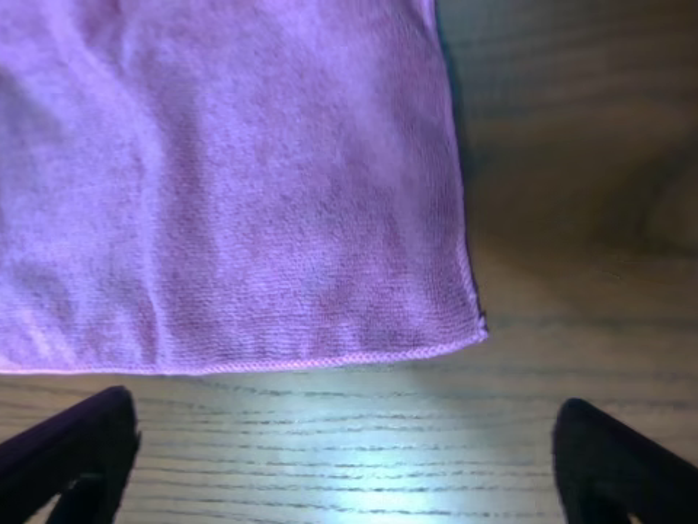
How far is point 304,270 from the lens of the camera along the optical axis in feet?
0.628

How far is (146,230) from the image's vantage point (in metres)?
0.209

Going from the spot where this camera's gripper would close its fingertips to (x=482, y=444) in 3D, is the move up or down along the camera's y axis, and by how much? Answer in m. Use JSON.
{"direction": "down", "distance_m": 0.034}

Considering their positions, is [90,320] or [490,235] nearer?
[490,235]

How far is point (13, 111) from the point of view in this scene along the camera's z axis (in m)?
0.234

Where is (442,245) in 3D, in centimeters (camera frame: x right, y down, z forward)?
(3.5, -0.6, 17.5)

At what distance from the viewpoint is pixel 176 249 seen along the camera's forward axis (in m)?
0.204

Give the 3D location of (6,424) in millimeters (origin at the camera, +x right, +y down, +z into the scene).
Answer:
(-176, 83, 238)

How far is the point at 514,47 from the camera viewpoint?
0.571 ft

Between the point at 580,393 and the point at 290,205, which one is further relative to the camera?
the point at 290,205

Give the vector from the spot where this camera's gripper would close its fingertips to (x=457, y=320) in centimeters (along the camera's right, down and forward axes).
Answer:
(4.0, -1.3, 7.5)

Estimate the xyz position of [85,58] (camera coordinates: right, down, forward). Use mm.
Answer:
(-125, -96, 219)

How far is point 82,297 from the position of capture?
8.54 inches

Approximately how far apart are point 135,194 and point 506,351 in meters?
0.172

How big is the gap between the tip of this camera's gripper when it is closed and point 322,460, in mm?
110

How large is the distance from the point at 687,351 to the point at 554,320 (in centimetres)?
4.3

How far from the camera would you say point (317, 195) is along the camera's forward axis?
19.0 centimetres

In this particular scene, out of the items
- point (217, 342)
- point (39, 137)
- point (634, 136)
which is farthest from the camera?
point (39, 137)

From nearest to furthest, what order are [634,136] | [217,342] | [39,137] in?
[634,136], [217,342], [39,137]

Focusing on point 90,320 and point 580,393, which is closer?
point 580,393

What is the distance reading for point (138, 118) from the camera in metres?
0.210

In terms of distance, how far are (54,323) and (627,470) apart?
23.0 centimetres

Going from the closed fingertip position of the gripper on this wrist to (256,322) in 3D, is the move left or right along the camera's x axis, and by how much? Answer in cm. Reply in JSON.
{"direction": "left", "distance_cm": 3.7}

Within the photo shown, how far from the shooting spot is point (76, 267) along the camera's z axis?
222 mm

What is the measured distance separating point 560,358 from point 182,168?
17.0 centimetres

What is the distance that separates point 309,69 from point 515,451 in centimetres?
16.9

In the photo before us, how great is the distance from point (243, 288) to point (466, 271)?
92 mm
